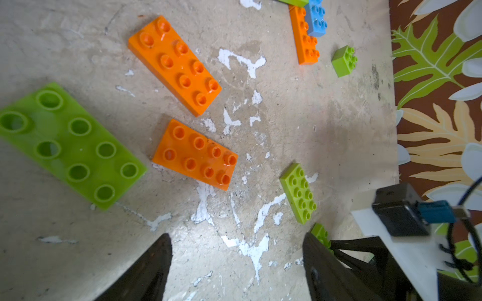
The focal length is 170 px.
the orange brick @ (x=195, y=155) len: 63 mm.
the orange brick @ (x=195, y=155) width (real): 30 mm.
the orange brick @ (x=195, y=155) camera depth: 129 mm.
